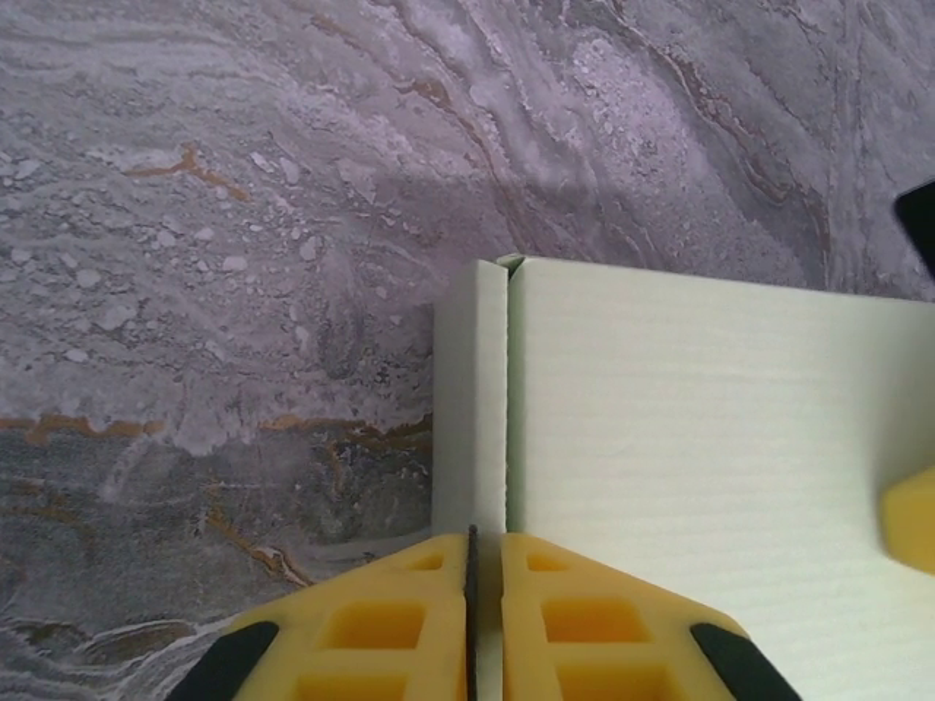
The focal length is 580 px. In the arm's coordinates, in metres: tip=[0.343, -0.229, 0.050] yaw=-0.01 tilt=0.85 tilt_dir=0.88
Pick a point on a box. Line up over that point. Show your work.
Box: pixel (703, 434)
Spot straight below the gripper: (382, 539)
Error right in the image ≈ 0.041 m
Error up in the image ≈ 0.021 m
Image right, in the arm's axes = (cos(yaw), sin(yaw)) = (cos(-0.01), sin(-0.01)) = (1.000, -0.010)
Image up, in the arm's axes = (-sin(yaw), cos(yaw)) = (0.010, 1.000)
Move = error right × image right + error up × image up = 0.041 × (1.000, -0.010) + 0.021 × (0.010, 1.000) = (0.041, 0.021) m
New position = tip + move = (0.343, -0.229) + (0.041, 0.021) = (0.384, -0.208) m
Length of the move = √(0.041² + 0.021²) = 0.046 m
Already lined up (within 0.02 m)? 0.046 ≥ 0.02, so no
